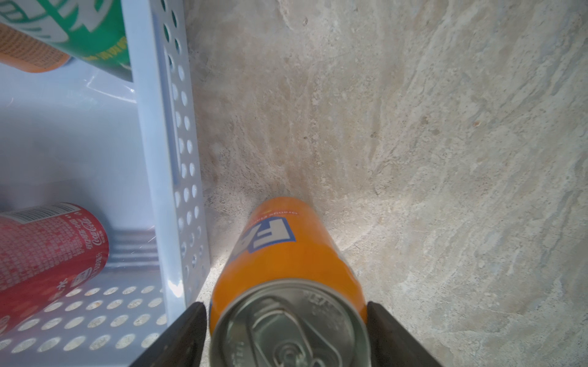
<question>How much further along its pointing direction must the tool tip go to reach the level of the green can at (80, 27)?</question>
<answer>4.8 centimetres forward.</answer>
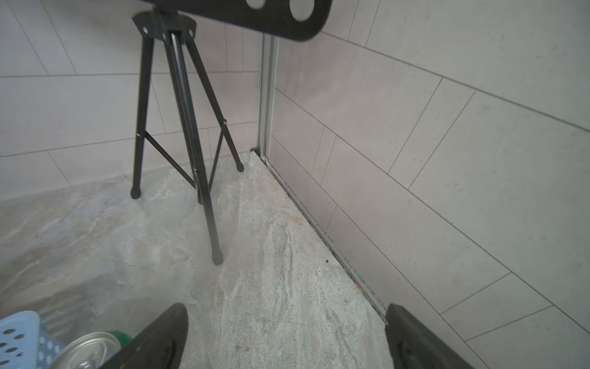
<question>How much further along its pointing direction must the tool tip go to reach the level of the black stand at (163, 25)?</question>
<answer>24.6 centimetres forward.</answer>
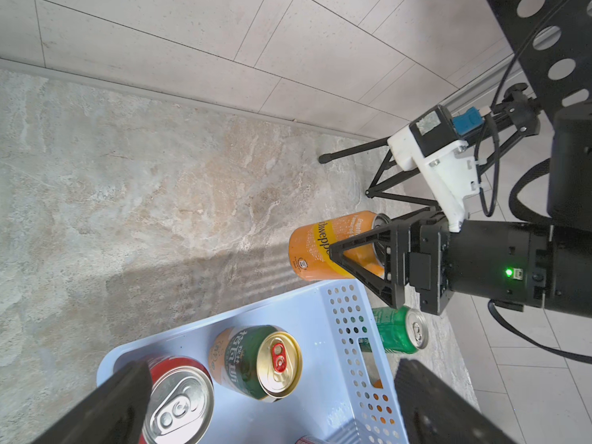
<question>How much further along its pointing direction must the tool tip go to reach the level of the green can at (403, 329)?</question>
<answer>20.7 centimetres forward.</answer>
